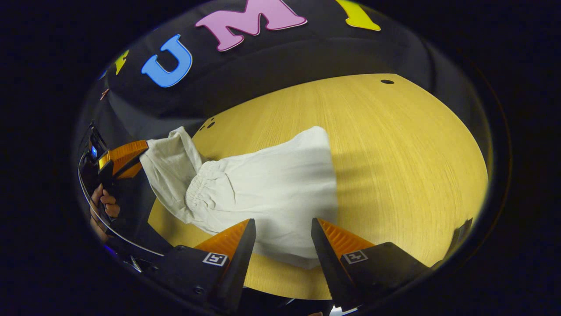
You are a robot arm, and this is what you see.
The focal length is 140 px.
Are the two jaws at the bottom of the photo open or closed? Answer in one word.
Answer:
Open
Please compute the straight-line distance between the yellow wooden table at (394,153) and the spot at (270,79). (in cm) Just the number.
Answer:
58.3
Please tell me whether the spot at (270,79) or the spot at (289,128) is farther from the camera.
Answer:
spot at (270,79)
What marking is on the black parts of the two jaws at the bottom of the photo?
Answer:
Each has a small black and white square marker on it.
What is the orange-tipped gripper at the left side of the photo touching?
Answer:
It is touching the end of the white cloth item.
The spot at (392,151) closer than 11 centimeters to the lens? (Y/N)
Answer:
N
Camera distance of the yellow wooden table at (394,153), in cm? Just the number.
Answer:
18.1
